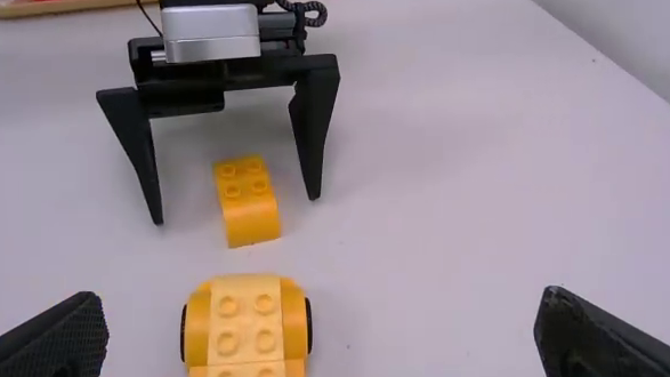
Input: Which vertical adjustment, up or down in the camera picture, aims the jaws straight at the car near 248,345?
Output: Pointing the TCP at the car near 248,345 means moving it in the image down.
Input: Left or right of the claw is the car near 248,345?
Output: Compared with the jaws, the car near 248,345 is off to the left.
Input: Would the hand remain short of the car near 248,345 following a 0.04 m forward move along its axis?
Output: Yes
